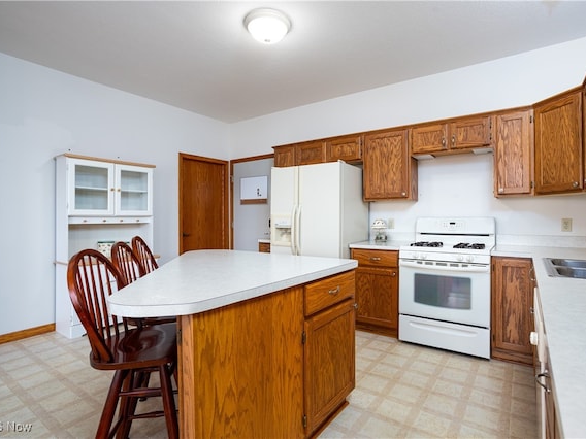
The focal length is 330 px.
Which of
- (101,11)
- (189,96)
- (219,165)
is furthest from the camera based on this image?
(219,165)

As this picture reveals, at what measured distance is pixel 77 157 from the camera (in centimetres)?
331

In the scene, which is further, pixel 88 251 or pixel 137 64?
pixel 137 64

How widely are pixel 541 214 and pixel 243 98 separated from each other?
3474 millimetres

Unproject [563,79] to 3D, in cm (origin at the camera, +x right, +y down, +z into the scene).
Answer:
(236, -122, 277)

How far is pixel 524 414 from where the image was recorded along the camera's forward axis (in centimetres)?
189

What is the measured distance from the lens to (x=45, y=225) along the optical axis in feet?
11.2

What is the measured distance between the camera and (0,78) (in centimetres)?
315

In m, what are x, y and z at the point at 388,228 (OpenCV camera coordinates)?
(1.10, 0.10, 3.73)

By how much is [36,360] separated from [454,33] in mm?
4353

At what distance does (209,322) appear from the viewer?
1.20m

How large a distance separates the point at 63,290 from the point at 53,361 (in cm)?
84

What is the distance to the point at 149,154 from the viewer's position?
427 cm

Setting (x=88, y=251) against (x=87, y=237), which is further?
(x=87, y=237)

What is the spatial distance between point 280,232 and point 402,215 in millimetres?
1427

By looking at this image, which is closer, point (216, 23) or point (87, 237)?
point (216, 23)

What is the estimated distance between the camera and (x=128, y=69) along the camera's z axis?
11.2 ft

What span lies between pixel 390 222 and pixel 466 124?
1.28 meters

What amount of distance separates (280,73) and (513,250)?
2.78m

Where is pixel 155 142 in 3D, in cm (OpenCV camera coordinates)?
(-178, -100, 434)

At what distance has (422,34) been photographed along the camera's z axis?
2684 mm

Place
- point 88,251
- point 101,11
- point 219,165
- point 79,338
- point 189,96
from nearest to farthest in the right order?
point 88,251, point 101,11, point 79,338, point 189,96, point 219,165

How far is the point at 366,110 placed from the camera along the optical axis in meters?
3.90
